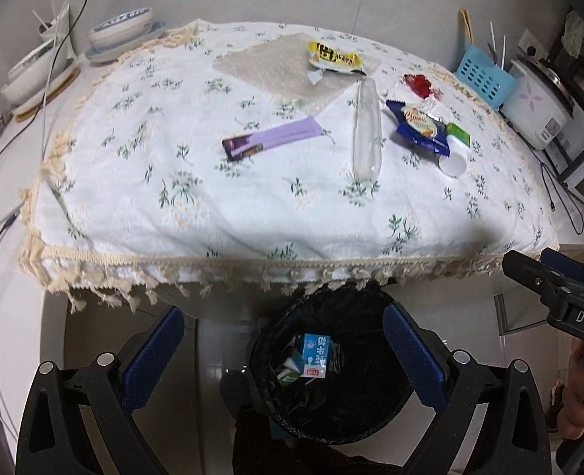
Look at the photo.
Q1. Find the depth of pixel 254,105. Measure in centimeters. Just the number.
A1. 25

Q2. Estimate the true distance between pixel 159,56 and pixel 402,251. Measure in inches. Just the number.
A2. 19

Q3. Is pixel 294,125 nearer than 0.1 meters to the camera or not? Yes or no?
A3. No

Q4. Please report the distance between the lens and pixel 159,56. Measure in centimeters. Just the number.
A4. 30

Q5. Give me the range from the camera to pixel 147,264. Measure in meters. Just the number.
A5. 0.19

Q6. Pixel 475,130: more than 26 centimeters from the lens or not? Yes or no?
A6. Yes

